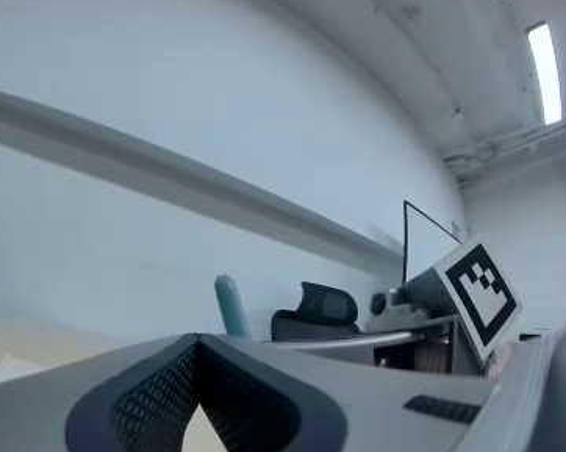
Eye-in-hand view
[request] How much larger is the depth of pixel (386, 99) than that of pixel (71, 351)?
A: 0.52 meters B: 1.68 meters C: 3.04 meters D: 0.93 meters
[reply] B: 1.68 meters
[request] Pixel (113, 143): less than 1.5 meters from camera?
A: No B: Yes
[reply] B: Yes
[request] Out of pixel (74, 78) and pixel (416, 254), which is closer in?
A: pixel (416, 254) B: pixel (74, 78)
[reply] B: pixel (74, 78)
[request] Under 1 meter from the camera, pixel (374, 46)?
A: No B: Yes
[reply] A: No
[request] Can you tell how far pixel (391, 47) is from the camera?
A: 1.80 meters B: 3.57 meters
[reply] A: 1.80 meters
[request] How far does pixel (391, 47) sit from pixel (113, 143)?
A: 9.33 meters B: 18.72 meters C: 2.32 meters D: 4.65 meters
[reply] C: 2.32 meters
